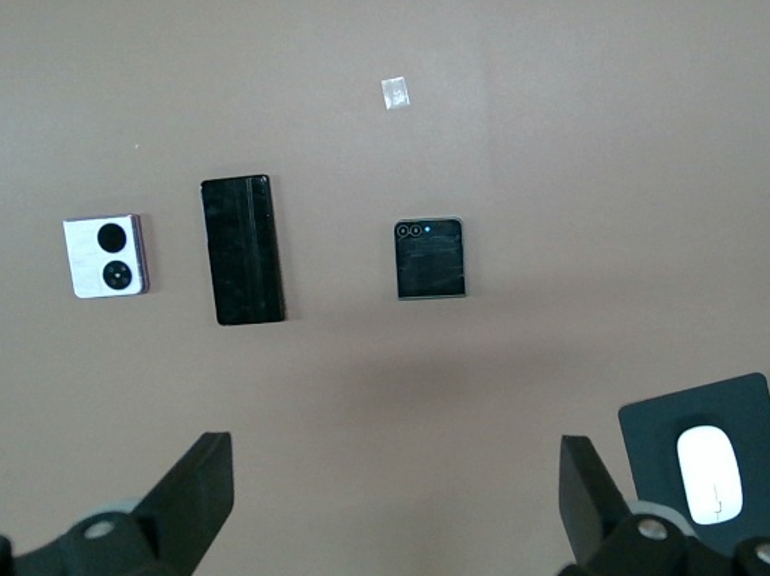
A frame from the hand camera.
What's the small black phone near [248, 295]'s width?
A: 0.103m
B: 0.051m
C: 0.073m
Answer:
C
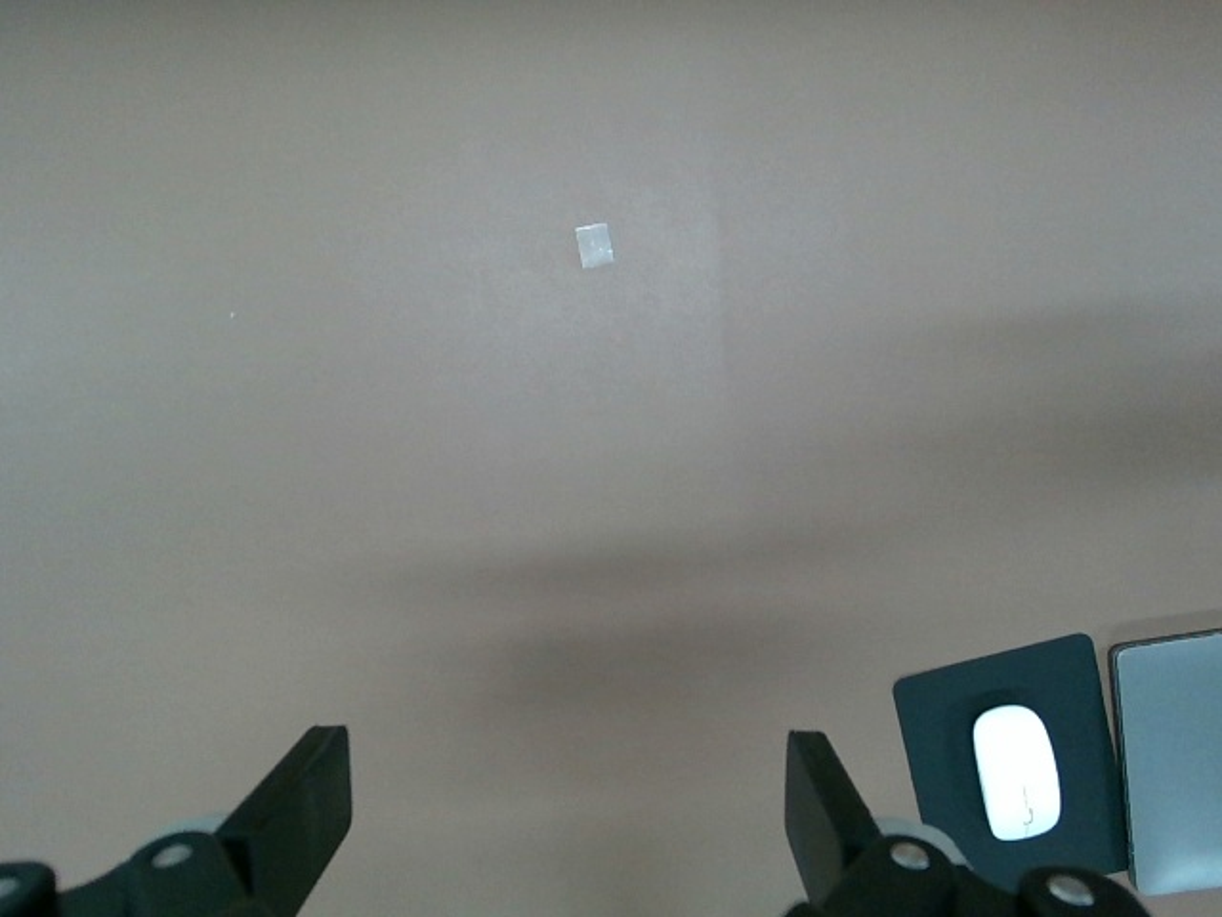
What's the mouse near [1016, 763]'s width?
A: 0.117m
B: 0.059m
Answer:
B
